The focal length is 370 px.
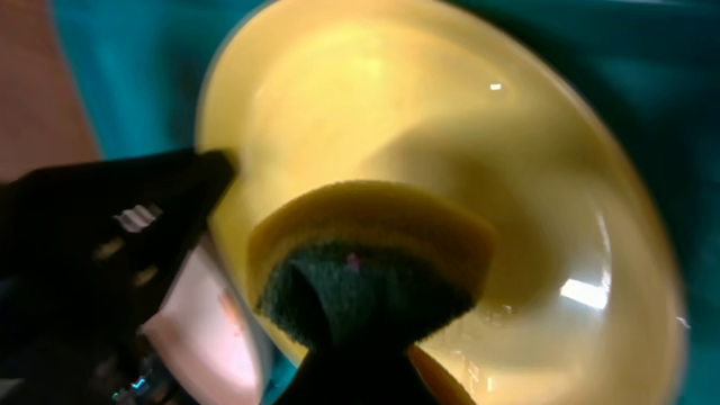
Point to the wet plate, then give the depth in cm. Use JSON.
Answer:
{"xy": [507, 169], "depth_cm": 10.4}

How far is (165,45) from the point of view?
0.20 m

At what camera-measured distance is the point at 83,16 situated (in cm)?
24.0

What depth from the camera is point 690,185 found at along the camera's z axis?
8.5 cm

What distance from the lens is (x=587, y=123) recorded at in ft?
0.29

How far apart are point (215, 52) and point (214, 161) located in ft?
0.18

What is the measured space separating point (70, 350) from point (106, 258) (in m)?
0.03

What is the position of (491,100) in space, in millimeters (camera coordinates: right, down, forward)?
(37, -27, 99)

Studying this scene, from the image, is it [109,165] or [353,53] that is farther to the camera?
[109,165]

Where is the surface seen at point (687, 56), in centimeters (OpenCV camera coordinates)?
(7.0, -3.0, 7.6)

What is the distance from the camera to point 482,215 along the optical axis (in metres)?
0.12

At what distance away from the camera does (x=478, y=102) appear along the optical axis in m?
0.10

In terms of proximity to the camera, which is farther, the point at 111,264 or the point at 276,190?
the point at 276,190

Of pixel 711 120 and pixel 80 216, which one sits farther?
pixel 80 216

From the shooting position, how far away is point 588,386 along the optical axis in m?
0.12

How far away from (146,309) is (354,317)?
13.0 cm

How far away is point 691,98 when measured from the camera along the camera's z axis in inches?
3.10

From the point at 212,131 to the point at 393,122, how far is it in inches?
3.93

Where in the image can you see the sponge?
(371, 270)
